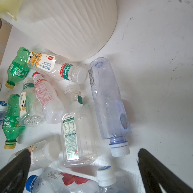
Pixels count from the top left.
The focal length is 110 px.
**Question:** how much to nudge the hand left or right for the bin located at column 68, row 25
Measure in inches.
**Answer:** Probably 1.1 in left.

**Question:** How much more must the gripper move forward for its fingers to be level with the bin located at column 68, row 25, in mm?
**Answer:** About 178 mm.

